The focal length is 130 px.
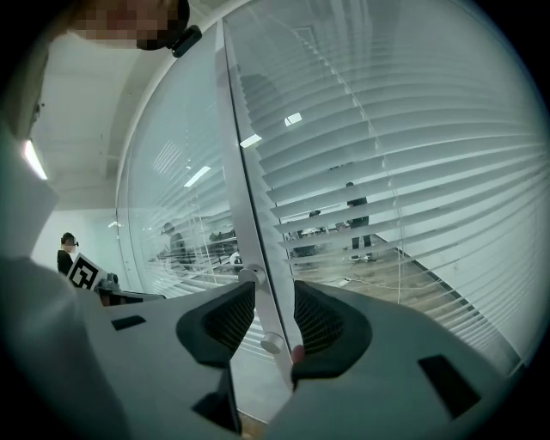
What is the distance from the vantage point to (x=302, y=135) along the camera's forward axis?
0.499 ft

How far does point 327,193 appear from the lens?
144 mm

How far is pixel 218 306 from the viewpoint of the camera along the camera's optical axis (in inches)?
2.50

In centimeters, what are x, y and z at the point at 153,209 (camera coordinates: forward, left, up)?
(38.8, 45.8, 3.3)

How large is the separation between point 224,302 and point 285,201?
0.129 m

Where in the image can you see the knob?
[252,276]

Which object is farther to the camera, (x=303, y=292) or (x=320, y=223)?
(x=320, y=223)

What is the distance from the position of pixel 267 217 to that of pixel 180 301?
0.434ft

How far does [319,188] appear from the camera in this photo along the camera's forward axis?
148 millimetres

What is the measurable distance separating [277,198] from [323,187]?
0.060 metres

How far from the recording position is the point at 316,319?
71 mm

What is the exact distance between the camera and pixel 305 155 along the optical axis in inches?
6.10

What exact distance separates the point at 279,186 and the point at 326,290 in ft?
0.424

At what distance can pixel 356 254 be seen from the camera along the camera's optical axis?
0.438ft

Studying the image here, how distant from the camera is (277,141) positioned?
0.540 feet

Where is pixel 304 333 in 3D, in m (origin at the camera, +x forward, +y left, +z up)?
(0.084, -0.025, -0.095)

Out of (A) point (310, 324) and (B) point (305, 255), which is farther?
(B) point (305, 255)
